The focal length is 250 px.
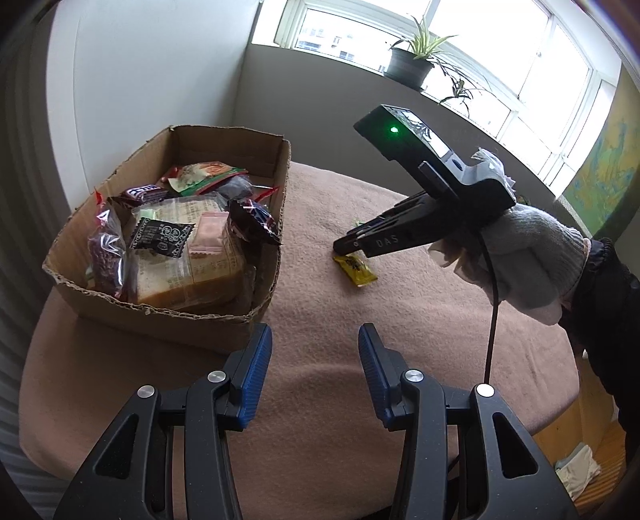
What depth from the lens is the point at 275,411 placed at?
141 millimetres

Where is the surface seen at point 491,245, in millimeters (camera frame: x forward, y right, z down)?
(135, 118, -14)

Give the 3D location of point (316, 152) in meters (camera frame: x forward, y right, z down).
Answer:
(0.754, 0.002, -0.377)

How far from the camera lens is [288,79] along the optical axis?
570 millimetres

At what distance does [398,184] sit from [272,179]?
660 millimetres

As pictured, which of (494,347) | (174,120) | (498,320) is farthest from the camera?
(174,120)

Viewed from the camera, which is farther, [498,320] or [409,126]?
[498,320]

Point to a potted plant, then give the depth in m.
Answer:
(412, 64), 0.513 m

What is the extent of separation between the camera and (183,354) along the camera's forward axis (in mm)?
146

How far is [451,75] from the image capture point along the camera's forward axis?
1.464 ft

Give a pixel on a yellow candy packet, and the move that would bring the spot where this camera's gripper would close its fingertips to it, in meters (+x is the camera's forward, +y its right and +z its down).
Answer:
[356,270], offset (0.112, 0.041, -0.031)

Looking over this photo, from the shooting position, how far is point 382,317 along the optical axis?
0.22 meters

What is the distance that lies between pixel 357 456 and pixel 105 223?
234mm

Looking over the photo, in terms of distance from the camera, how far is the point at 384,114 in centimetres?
13.3

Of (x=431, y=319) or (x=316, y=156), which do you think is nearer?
(x=431, y=319)

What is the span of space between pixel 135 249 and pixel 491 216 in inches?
9.49

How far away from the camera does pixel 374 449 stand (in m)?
0.14

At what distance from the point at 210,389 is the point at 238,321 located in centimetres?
5.5

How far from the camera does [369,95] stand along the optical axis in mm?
602

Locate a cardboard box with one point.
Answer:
[264,316]
